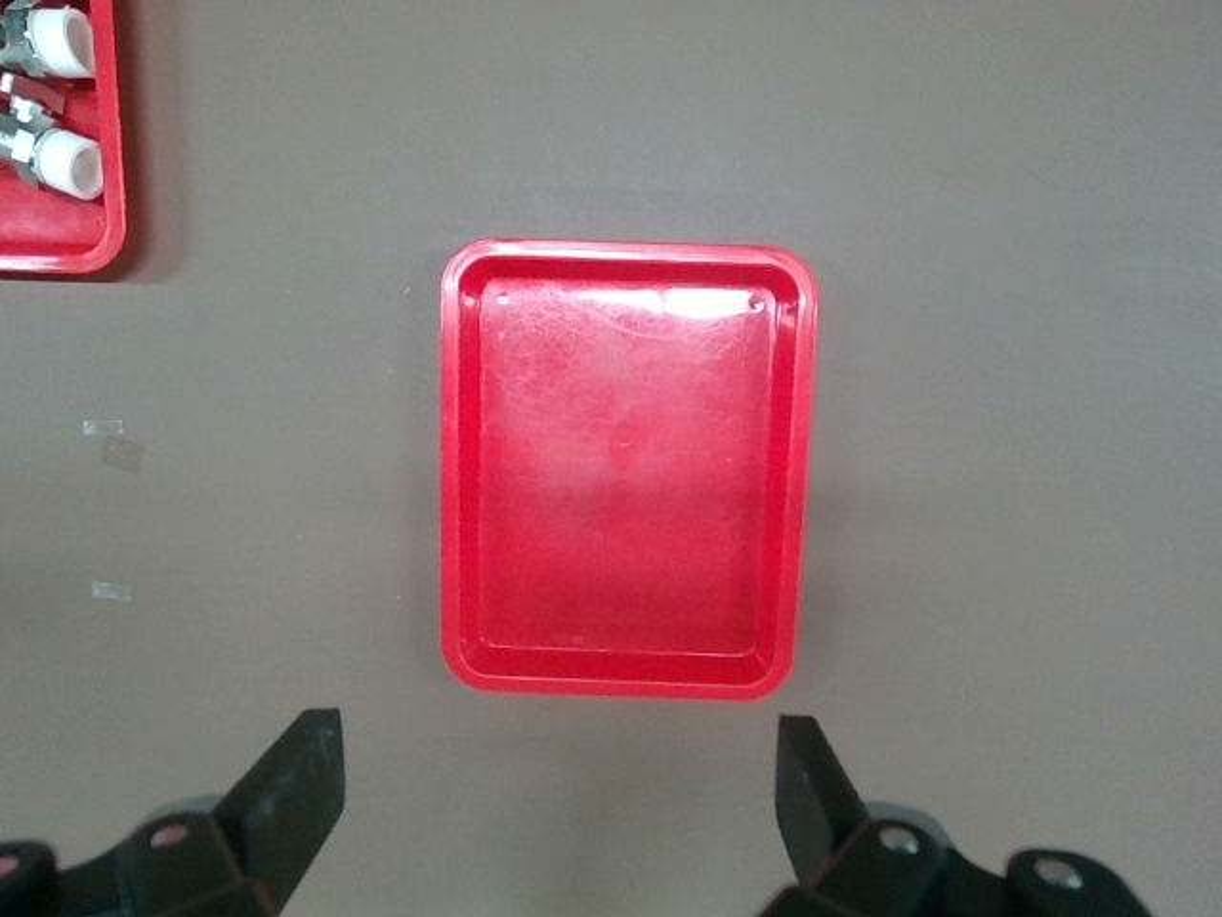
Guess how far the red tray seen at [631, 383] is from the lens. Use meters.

0.554 m

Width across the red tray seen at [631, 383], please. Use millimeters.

262 mm

